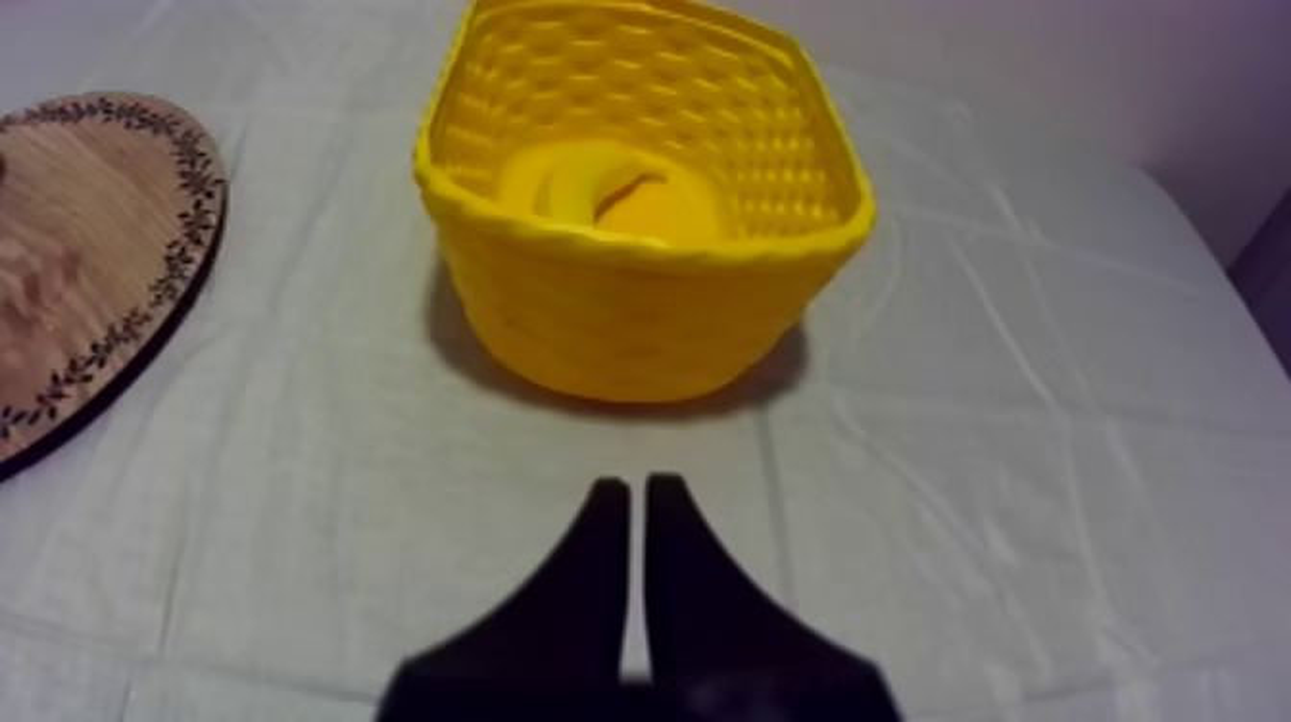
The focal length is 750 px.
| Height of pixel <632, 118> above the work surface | 27 millimetres |
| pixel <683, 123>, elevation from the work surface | 32 millimetres |
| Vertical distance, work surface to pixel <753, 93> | 67 millimetres |
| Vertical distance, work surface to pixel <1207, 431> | 0 millimetres |
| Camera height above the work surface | 259 millimetres |
